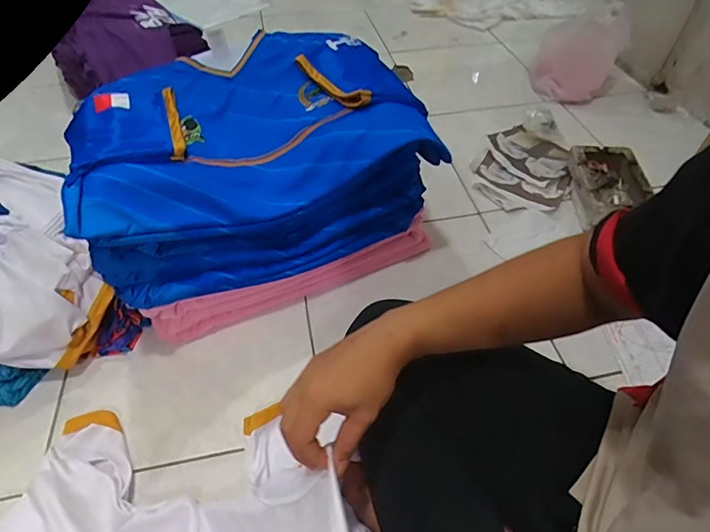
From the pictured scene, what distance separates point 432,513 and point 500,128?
101.7cm

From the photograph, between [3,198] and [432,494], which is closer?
[432,494]

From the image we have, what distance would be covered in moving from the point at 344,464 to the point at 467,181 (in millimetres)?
766

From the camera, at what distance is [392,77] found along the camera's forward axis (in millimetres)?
803

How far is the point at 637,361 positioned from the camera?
73.0cm

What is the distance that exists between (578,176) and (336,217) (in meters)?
0.608

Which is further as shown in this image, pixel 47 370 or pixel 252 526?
pixel 47 370

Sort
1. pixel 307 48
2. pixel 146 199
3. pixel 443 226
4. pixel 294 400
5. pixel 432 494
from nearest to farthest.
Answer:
pixel 294 400 → pixel 432 494 → pixel 146 199 → pixel 307 48 → pixel 443 226

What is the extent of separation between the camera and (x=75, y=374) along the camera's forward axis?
28.26 inches

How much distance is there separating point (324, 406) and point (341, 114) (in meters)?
0.488

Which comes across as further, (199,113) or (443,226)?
(443,226)

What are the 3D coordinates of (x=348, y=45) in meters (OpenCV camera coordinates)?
(-0.013, -0.410, 0.809)

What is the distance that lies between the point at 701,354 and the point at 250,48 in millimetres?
789

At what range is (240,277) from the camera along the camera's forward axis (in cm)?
69.3

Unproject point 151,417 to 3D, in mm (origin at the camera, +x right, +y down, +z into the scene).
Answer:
(-308, 229, 659)

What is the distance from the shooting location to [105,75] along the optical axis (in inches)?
43.40

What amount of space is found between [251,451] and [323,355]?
296mm

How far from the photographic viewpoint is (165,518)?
1.806ft

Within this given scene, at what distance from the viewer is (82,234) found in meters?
0.528

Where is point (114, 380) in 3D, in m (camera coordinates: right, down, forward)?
(-0.390, 0.186, 0.707)

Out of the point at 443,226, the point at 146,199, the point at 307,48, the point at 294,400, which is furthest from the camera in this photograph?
the point at 443,226

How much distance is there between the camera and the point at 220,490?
0.600 metres

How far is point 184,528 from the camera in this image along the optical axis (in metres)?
0.549
